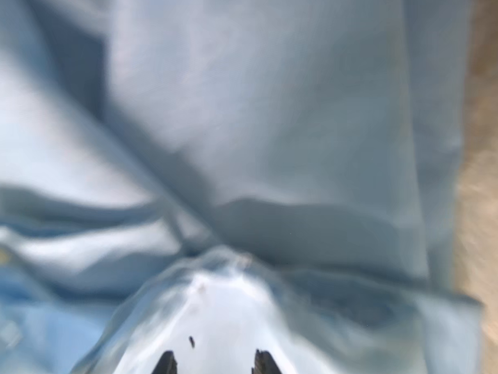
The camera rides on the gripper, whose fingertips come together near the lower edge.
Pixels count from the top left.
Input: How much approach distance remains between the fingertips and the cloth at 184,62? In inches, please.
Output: 1.6 inches.
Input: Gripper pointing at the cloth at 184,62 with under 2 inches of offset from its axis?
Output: No.
